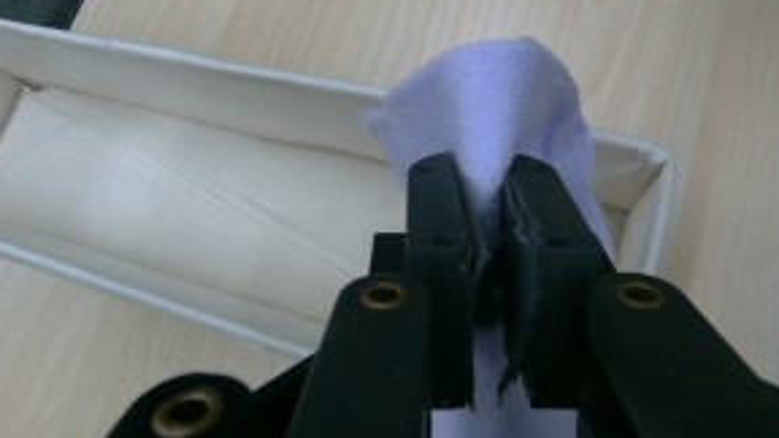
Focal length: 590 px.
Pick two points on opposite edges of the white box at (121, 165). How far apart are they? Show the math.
Actual span ≈ 10.5 cm
Edge pixels: (98, 288), (145, 47)
Span in pixels = √((145 − 98)² + (288 − 47)²) = 246 px
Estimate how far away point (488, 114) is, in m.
0.111
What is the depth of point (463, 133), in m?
0.113
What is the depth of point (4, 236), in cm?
27.1
